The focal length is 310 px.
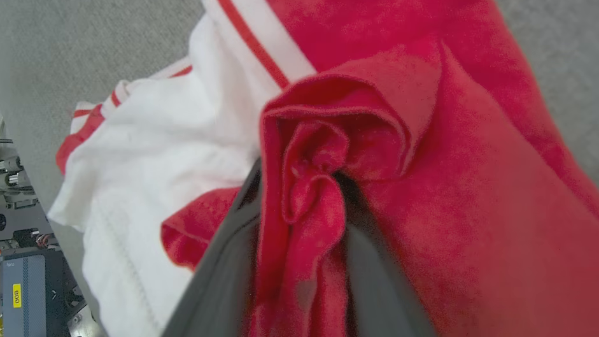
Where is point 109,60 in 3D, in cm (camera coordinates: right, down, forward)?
(-8.5, -4.8, 13.5)

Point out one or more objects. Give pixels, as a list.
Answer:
- red cloth (460,174)

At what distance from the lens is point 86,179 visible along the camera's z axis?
136mm

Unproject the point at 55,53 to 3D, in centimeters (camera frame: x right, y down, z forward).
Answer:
(-12.2, -5.7, 14.7)

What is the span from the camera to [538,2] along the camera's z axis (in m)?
0.091

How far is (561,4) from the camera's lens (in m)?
0.090

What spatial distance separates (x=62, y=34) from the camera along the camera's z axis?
143mm

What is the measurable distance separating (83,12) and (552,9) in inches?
7.31

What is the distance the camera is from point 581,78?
0.291 feet

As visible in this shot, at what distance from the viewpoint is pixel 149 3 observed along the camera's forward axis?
12.6cm

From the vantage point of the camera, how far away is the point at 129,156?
12.7 cm

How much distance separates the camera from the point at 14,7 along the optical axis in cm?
15.3

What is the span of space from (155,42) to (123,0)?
0.091 feet
